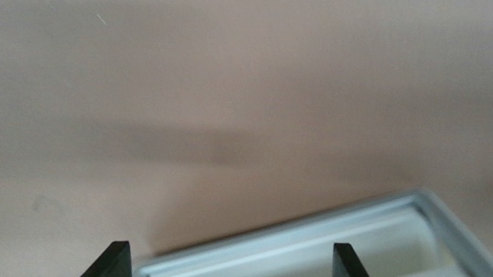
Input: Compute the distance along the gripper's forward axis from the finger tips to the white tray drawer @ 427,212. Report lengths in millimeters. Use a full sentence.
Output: The remaining forward travel before the fingers are even with the white tray drawer @ 427,212 is 117 millimeters.
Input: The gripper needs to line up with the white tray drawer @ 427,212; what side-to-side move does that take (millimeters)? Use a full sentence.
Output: For the fingers to line up with the white tray drawer @ 427,212, the hand should shift 155 millimeters right.
